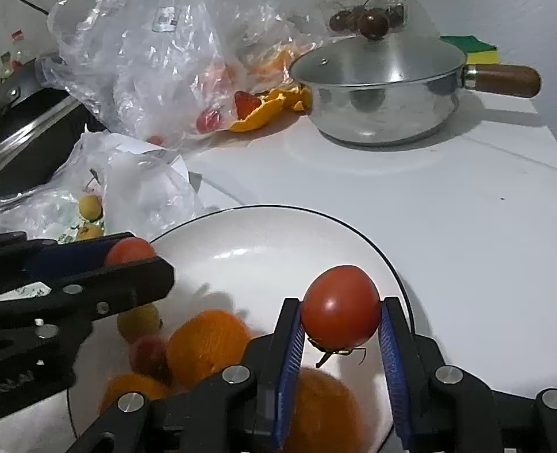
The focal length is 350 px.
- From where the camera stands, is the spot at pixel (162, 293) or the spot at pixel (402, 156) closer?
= spot at pixel (162, 293)
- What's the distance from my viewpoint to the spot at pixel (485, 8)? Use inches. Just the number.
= 15.9
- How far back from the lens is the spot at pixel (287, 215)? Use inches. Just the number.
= 8.1
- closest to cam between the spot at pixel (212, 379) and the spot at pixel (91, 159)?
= spot at pixel (212, 379)
